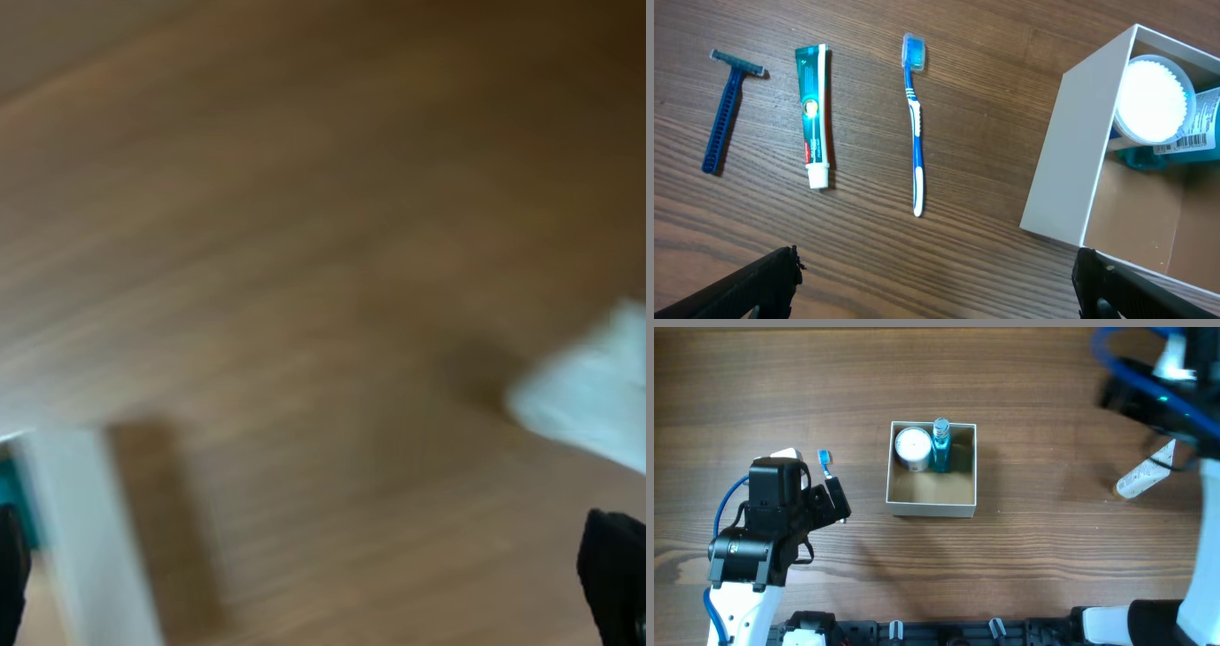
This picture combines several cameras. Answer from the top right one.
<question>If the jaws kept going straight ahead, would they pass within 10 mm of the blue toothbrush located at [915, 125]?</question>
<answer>No.</answer>
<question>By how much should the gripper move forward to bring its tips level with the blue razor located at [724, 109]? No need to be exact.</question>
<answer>197 mm.</answer>
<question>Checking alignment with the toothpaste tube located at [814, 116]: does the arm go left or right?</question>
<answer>Left.</answer>
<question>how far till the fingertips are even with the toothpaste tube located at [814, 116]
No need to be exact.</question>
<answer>193 mm.</answer>
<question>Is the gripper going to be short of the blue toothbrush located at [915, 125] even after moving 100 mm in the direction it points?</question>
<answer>Yes.</answer>
